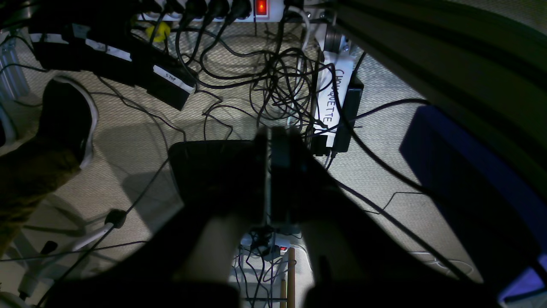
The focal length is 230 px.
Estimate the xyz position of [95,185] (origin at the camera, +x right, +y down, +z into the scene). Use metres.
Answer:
(-0.534, 0.086, 0.676)

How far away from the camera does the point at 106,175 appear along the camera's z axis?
0.652 metres

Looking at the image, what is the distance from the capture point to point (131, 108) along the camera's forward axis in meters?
0.530

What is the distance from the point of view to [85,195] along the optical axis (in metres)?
0.704

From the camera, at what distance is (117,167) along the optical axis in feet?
2.077

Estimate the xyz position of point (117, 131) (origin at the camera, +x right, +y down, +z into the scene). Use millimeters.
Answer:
(-392, -59, 568)

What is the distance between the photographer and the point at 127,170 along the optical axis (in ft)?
2.092

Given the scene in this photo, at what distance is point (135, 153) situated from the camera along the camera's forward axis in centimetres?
60.4

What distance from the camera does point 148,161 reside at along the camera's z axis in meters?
0.614

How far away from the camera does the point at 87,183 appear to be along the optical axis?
672 mm
